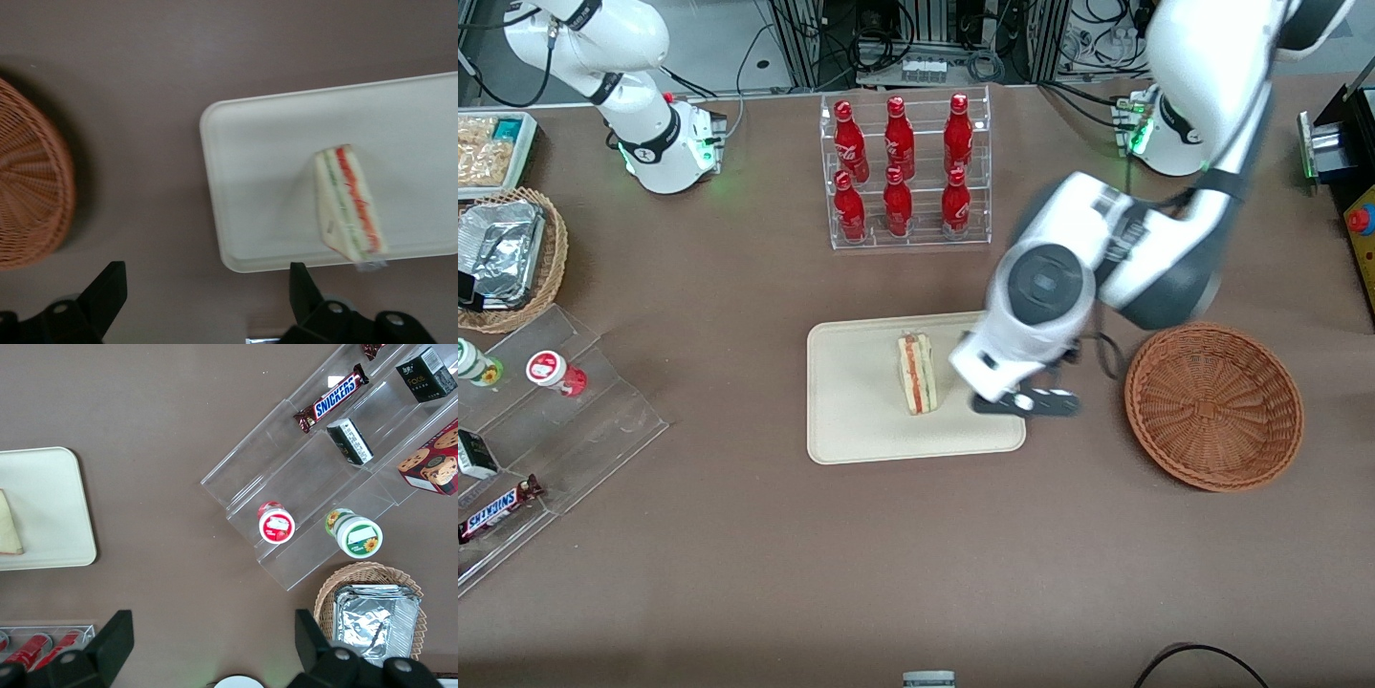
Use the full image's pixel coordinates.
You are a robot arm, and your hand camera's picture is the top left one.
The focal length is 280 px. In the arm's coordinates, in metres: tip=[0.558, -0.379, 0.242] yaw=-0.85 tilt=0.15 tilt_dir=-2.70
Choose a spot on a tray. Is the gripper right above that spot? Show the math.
Tray: pixel (264, 143)
Spot straight below the gripper: (228, 161)
Offset right in the picture ≈ 0.051 m
Offset up in the picture ≈ 0.025 m
Picture right, in the arm's axes = (cos(yaw), sin(yaw)) = (cos(-0.85), sin(-0.85)) = (0.660, -0.751)
Picture up, in the arm's axes = (-sin(yaw), cos(yaw)) = (0.751, 0.660)
Move = offset right × picture right + offset up × picture up = 0.051 × (0.660, -0.751) + 0.025 × (0.751, 0.660) = (0.052, -0.022) m
New position = tip + move = (0.558, -0.379) + (0.052, -0.022) = (0.610, -0.401) m
Distance to move = √(0.052² + (-0.022)²) = 0.056 m
Lined up (within 0.02 m)? 0.056 ≥ 0.02, so no
